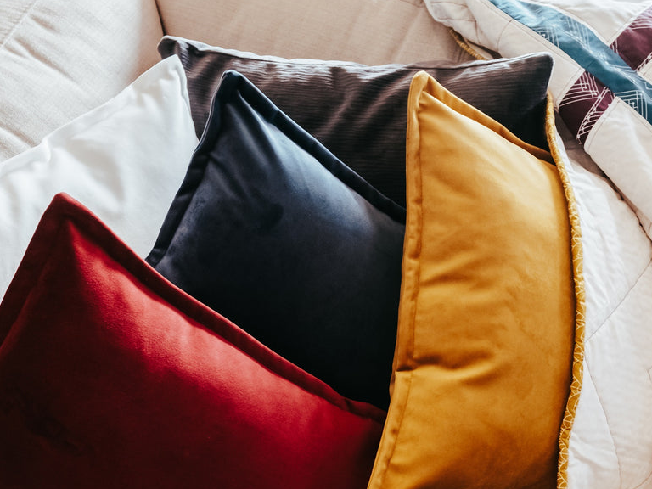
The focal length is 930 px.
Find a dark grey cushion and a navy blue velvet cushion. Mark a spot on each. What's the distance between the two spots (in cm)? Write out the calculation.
Dark grey cushion: pixel (369, 98), depth ≈ 115.9 cm
Navy blue velvet cushion: pixel (288, 244), depth ≈ 97.2 cm
Difference across the image ≈ 22.2 cm
Depth difference = 115.9 − 97.2 = 18.7 cm
Total distance = √(difference across the image² + depth difference²) = √(22.2² + 18.7²) = 29.0 cm
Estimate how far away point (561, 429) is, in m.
1.020
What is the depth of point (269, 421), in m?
0.909
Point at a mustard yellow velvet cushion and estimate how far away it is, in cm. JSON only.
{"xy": [475, 323], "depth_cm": 97.1}
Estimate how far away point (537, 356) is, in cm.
99.4
